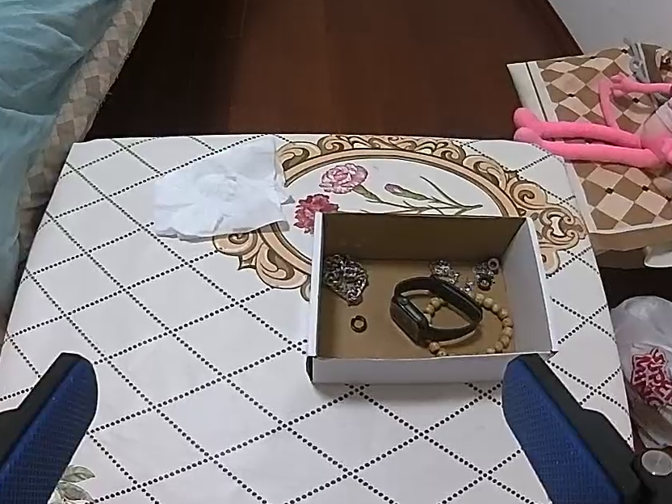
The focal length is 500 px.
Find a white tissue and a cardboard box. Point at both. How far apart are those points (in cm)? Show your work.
White tissue: pixel (233, 191), depth ≈ 48.5 cm
Cardboard box: pixel (394, 249), depth ≈ 42.7 cm
Difference across the image ≈ 15.7 cm
Depth difference = 48.5 - 42.7 = 5.8 cm
Straight-line distance = √(difference across the image² + depth difference²) = √(15.7² + 5.8²) = 16.7 cm
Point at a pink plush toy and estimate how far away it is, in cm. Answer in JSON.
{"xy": [667, 132], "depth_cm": 71.5}
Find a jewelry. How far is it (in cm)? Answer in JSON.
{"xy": [344, 275], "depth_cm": 42.8}
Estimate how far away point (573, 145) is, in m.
0.803
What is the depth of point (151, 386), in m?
0.382
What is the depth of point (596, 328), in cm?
39.1
